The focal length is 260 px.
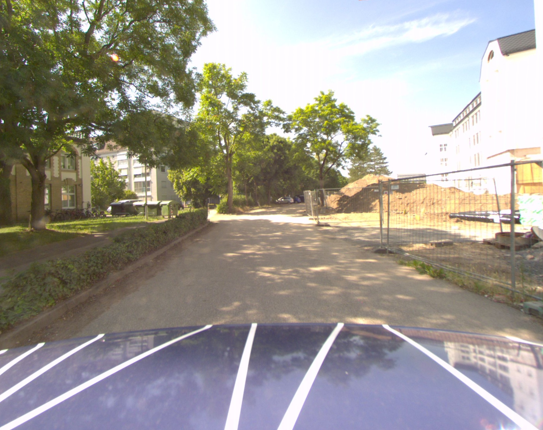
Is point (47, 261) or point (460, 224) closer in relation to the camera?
point (47, 261)

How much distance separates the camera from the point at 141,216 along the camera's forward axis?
21.3 metres

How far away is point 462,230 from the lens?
1200cm

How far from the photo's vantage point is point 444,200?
60.7 feet

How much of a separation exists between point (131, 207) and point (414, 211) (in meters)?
22.9

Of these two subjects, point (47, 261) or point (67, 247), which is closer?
point (47, 261)

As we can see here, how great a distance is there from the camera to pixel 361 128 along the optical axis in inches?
868

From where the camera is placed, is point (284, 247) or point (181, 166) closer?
point (284, 247)

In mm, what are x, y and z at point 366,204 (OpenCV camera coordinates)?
(7922, -933, 22036)

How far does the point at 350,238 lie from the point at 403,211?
10.7 meters

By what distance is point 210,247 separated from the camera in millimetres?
8941

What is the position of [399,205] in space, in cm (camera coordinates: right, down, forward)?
(968, -80, 2022)

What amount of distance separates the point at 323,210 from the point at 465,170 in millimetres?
54235

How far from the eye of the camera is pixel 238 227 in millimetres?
14574

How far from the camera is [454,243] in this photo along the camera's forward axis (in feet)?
29.7

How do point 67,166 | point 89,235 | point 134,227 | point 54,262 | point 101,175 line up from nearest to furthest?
point 54,262
point 89,235
point 134,227
point 67,166
point 101,175

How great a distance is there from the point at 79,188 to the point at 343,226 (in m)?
24.2

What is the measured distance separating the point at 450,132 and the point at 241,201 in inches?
2678

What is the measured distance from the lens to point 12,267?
6.02 m

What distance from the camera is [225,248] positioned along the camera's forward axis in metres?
8.77

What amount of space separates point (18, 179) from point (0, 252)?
16.7 m

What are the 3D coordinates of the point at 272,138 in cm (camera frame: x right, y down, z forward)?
(6, -1104, 3634)

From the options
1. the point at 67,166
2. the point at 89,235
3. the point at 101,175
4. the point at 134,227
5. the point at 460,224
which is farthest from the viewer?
the point at 101,175
